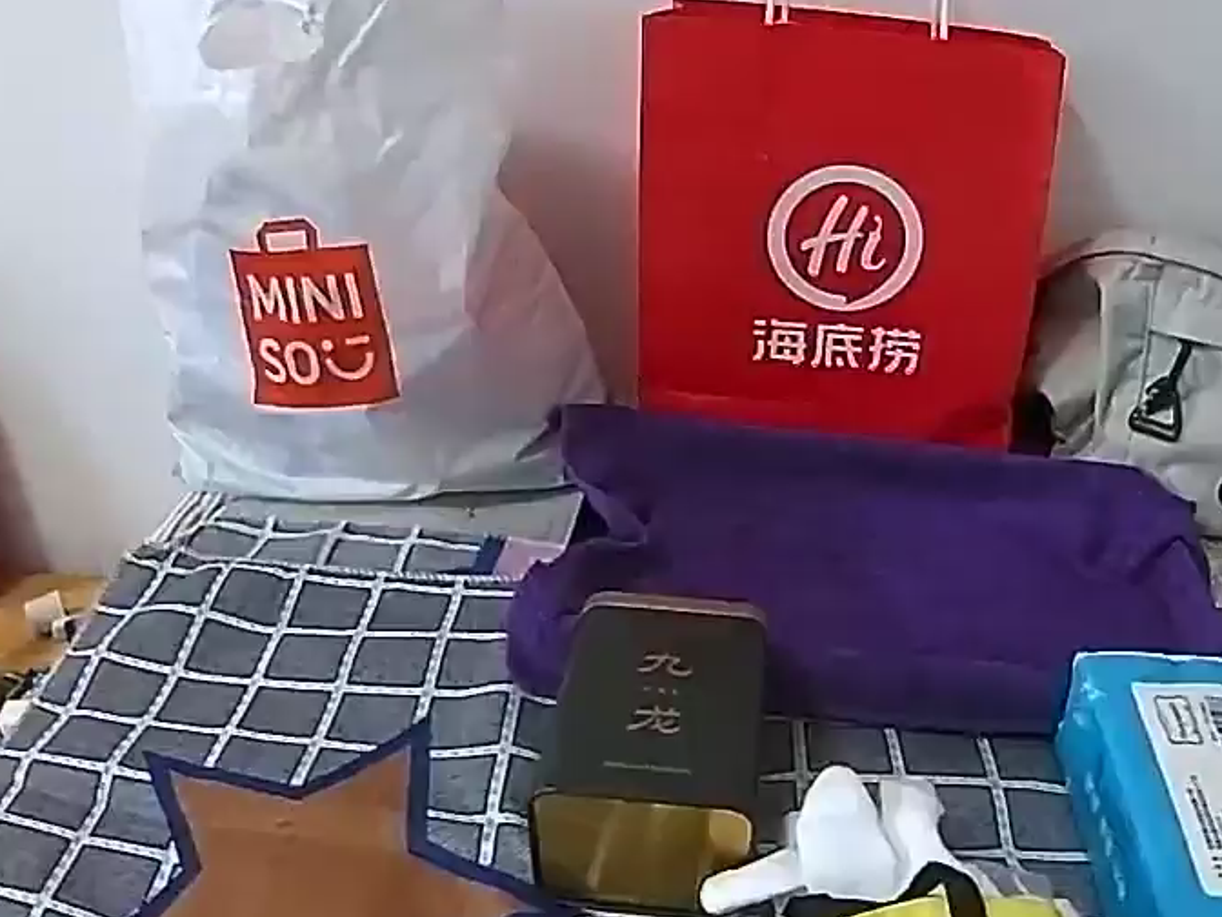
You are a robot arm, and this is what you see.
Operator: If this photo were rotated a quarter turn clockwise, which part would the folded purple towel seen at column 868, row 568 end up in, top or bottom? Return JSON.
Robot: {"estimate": "bottom"}
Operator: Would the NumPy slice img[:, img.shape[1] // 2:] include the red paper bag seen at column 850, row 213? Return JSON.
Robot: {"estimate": "yes"}
